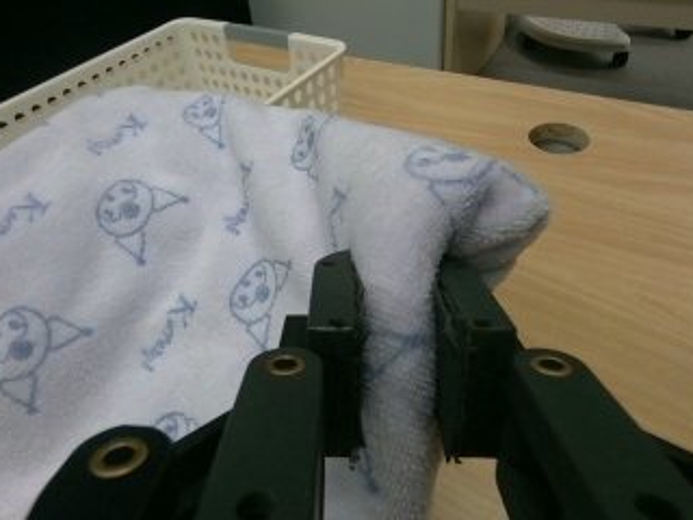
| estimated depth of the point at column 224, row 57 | 46 cm |
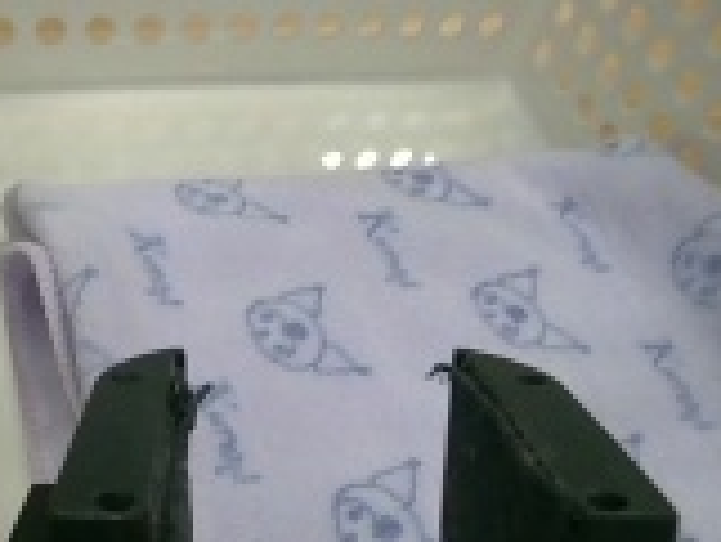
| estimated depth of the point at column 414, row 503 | 19 cm |
